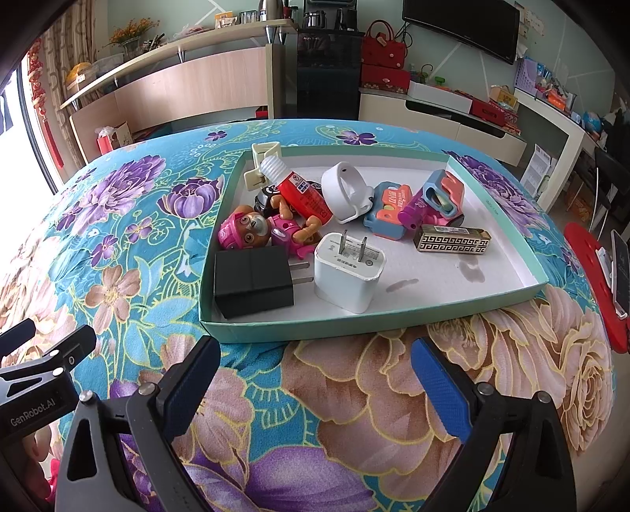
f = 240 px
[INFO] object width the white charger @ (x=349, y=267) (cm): 4
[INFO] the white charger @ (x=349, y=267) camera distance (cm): 14
